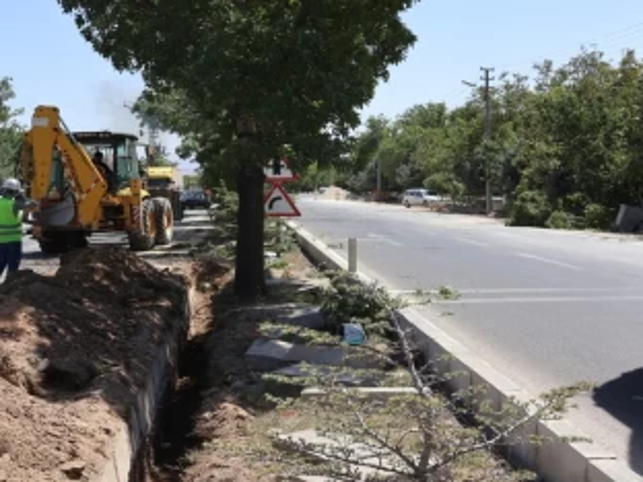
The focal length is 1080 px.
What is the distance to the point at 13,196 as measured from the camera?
14303 millimetres

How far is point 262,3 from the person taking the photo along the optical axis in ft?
44.1

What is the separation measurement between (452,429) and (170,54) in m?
8.70

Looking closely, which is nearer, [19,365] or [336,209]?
[19,365]

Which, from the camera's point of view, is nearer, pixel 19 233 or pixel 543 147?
pixel 19 233

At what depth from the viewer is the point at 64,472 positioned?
541cm

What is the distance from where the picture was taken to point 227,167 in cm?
1270

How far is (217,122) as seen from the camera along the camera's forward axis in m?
13.8

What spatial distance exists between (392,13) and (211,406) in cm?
706

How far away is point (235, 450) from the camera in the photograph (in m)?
4.16

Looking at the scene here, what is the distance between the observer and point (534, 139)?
52.1 m

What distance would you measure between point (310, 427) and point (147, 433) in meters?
1.26

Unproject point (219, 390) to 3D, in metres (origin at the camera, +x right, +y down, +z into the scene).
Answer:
(-0.84, 1.23, 8.89)

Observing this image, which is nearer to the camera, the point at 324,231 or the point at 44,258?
the point at 44,258

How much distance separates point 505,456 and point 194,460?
76.7 inches

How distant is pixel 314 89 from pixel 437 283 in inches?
283

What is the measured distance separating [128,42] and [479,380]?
654 cm

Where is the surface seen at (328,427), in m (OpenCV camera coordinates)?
(0.02, 0.68, 3.99)

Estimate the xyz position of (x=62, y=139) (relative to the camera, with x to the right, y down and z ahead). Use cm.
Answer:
(-486, -193, 1988)

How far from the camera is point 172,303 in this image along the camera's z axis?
1264 cm

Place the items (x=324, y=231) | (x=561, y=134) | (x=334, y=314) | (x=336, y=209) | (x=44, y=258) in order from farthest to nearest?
(x=336, y=209) → (x=561, y=134) → (x=324, y=231) → (x=44, y=258) → (x=334, y=314)

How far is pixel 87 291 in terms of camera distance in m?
11.3

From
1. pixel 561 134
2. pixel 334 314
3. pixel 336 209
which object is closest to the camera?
pixel 334 314
